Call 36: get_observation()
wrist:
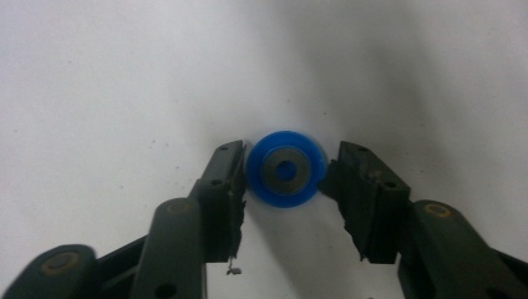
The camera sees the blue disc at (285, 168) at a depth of 102 mm.
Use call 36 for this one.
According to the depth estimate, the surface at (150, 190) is 109 mm from the camera.
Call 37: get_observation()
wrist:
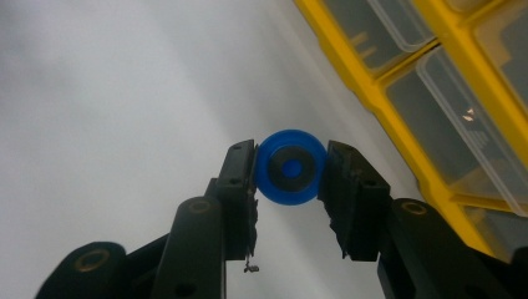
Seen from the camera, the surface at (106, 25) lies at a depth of 247 mm.
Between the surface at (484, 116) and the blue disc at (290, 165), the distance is 137 mm.
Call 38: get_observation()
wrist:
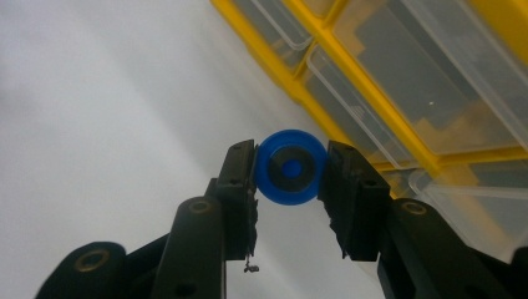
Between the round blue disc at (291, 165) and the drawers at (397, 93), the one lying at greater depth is the drawers.
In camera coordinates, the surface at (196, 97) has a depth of 292 mm.
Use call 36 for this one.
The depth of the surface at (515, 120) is 106 mm.
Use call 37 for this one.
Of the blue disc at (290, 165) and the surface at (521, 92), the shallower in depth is the blue disc at (290, 165).
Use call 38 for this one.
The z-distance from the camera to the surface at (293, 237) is 286 mm.
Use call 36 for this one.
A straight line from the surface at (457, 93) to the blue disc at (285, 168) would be 73 mm long.
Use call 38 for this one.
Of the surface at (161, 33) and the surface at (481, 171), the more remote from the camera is the surface at (161, 33).
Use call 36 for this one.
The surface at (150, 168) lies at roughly 108 mm from the camera.
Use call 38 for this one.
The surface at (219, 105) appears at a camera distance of 294 mm.
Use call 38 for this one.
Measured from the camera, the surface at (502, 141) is 135 mm away.
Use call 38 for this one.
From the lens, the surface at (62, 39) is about 284 mm away.
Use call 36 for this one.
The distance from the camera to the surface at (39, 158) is 107 mm.
